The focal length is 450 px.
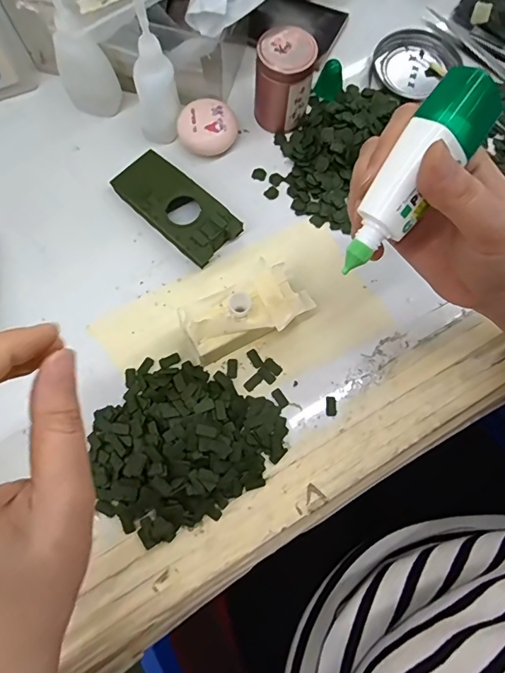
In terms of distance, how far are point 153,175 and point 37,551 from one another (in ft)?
0.936

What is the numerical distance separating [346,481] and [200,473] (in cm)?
10.0

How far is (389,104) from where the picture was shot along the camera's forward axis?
1.304 feet

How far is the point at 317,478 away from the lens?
309mm

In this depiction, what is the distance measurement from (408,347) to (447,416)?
5.6 centimetres

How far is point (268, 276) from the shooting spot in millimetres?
313

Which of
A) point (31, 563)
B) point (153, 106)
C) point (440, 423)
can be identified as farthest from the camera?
point (153, 106)

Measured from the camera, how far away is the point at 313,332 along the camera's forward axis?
0.339 metres

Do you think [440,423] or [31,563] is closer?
[31,563]

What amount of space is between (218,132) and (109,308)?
0.165m

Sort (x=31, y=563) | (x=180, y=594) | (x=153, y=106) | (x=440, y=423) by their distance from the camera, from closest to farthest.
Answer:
1. (x=31, y=563)
2. (x=180, y=594)
3. (x=440, y=423)
4. (x=153, y=106)

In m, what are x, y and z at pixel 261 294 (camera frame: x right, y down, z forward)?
(0.006, -0.029, 0.310)

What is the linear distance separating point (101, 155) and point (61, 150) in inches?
1.38

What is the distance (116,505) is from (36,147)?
0.986ft

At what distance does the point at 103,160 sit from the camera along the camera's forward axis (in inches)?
14.86

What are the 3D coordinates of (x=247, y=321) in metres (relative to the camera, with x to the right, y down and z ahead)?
(-0.003, -0.010, 0.305)

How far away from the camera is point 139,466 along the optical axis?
293 mm

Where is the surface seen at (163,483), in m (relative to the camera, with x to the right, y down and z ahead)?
(-0.058, 0.095, 0.289)

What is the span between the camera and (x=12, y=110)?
38.8 centimetres

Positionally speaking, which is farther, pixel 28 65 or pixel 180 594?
pixel 28 65

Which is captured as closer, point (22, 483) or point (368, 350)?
point (22, 483)

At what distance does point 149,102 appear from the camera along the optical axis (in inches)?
13.85

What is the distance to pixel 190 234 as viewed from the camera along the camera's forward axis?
0.335m
